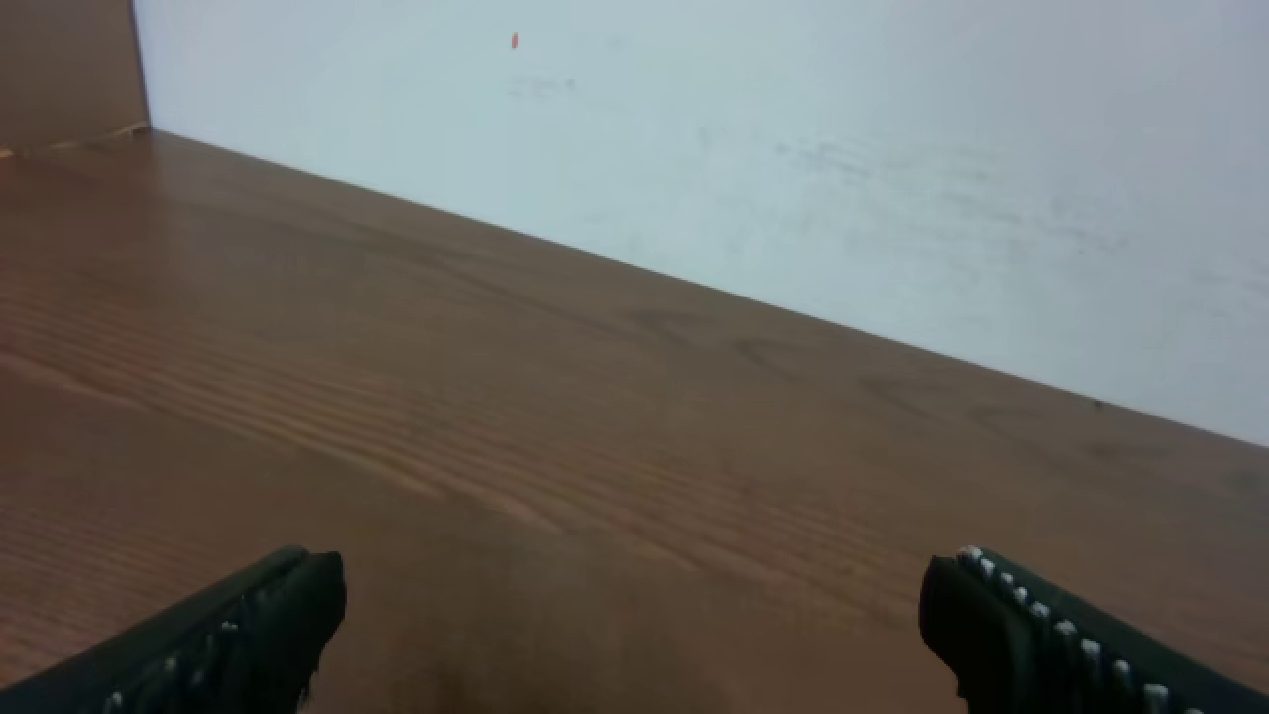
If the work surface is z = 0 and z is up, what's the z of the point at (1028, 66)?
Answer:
Its height is 0.246 m.
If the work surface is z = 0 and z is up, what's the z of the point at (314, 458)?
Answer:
It's 0.000 m up.
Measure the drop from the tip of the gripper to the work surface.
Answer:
The tips are 0.166 m up.
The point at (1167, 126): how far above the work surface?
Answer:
Its height is 0.234 m.
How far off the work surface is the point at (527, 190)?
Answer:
It's 0.043 m up.
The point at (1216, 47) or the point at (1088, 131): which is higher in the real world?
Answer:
It's the point at (1216, 47).
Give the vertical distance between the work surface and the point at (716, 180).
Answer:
It's 0.097 m up.
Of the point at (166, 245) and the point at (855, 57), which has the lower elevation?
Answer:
The point at (166, 245) is lower.
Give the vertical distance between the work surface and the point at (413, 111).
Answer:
It's 0.084 m up.
